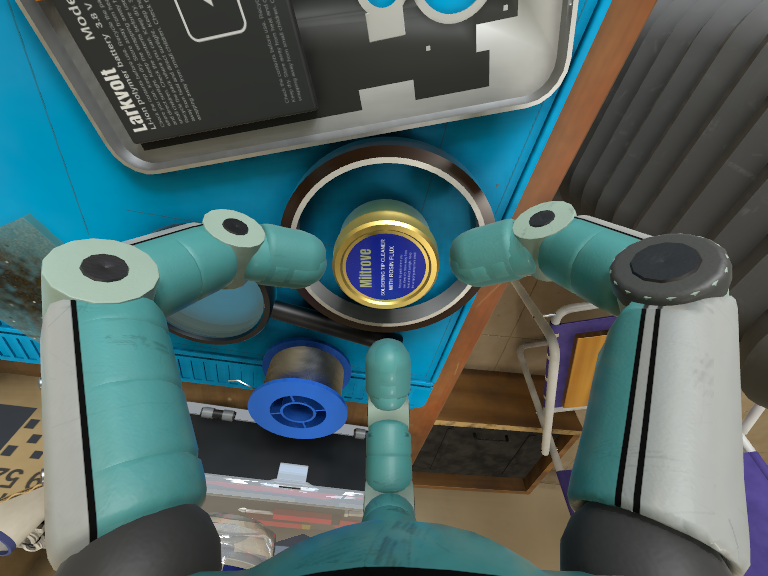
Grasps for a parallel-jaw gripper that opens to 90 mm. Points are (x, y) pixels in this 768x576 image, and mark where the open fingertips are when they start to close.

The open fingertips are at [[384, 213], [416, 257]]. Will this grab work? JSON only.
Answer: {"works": false, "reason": "too_narrow"}

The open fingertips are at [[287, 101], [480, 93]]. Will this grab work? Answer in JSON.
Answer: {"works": false, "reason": "misses"}

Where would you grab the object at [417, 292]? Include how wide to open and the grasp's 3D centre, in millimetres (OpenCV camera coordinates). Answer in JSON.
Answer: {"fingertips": [[310, 243], [460, 244]], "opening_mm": 62, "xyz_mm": [1, -18, 146]}

